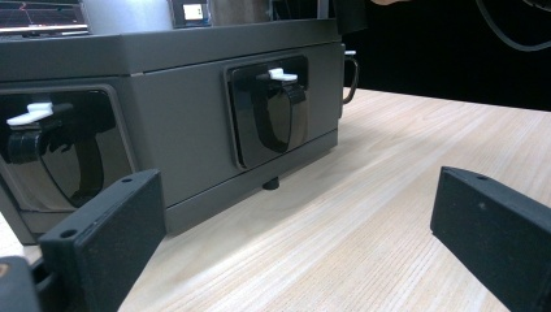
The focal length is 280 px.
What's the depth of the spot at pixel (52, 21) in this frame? 1.559 m
